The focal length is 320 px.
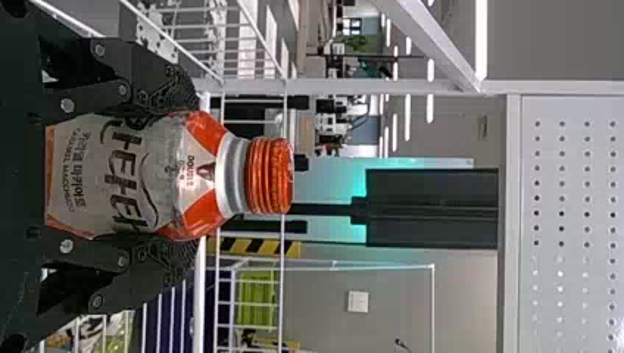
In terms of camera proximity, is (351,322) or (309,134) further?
(309,134)

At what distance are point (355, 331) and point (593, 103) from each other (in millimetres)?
1932

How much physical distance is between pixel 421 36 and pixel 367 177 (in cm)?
115.9

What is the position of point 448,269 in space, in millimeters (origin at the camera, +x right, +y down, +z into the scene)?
(835, 582, 1948)

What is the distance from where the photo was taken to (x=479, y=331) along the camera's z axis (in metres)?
1.908

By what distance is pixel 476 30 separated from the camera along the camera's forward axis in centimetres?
385.5

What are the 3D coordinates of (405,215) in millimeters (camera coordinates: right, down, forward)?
(370, 160, 1264)

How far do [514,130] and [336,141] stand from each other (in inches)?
293.12

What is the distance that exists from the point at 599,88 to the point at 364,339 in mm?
1957

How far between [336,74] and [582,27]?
662.8 centimetres

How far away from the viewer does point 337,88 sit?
0.367m

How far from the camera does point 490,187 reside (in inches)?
49.41

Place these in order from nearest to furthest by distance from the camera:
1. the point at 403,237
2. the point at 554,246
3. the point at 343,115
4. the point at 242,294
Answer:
the point at 554,246 → the point at 403,237 → the point at 242,294 → the point at 343,115

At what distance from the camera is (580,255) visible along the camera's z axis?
1.090ft

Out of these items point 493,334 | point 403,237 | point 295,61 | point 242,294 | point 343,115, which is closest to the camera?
point 403,237

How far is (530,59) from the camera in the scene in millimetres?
2790

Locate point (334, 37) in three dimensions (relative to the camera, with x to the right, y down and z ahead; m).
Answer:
(0.566, -3.446, 7.942)

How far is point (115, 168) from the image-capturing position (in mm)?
126

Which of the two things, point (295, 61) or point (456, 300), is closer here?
point (456, 300)

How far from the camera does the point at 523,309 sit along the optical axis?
337 mm

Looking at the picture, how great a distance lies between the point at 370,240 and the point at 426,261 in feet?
2.680

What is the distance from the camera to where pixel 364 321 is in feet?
6.422

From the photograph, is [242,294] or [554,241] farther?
[242,294]
